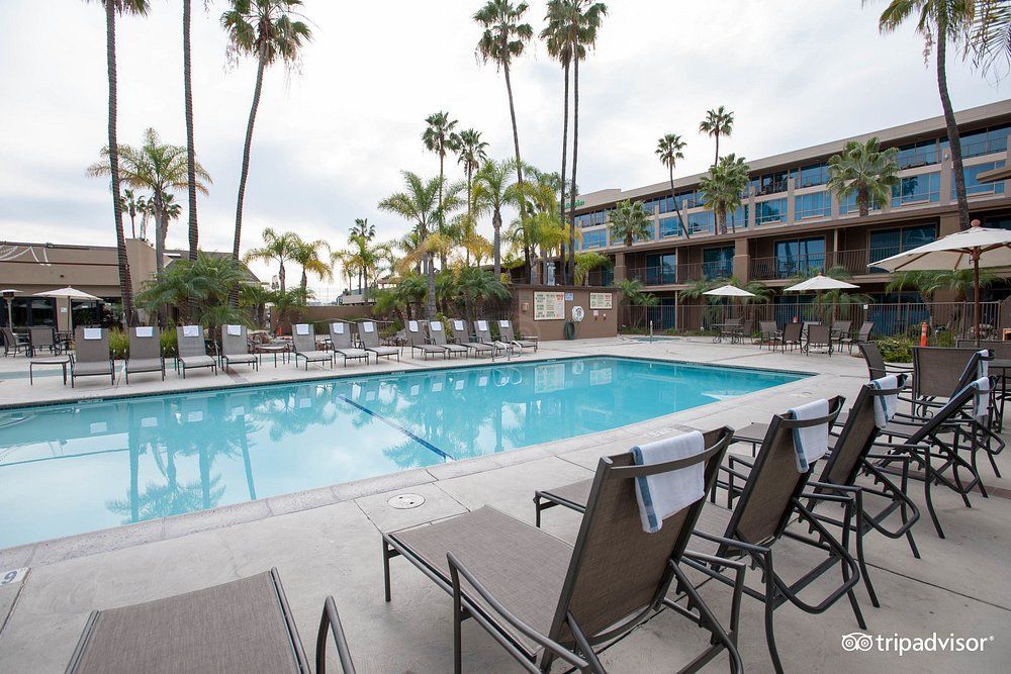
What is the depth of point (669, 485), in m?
1.362
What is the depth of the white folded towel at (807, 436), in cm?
186.7
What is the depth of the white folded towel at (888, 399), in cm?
235.2
